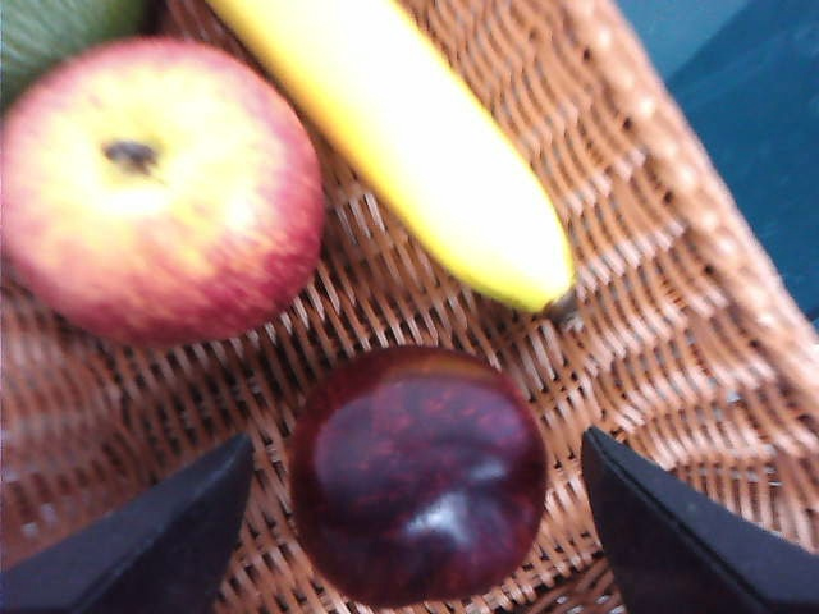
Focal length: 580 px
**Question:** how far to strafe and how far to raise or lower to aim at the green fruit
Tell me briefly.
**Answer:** Move 0.089 m to the left and 0.084 m up.

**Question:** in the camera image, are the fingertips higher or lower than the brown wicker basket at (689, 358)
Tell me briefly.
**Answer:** In the camera image, the fingertips appear lower than the brown wicker basket at (689, 358).

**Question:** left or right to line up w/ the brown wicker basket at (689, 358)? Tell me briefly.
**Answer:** I'm going with right.

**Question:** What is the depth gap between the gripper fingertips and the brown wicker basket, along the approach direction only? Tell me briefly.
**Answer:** Looks like 0.033 m.

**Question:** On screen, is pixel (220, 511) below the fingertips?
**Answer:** Yes.

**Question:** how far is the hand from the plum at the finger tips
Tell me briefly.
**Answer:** Estimated at 0.006 m.

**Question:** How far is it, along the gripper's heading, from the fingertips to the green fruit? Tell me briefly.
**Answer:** The green fruit is 0.046 m ahead.

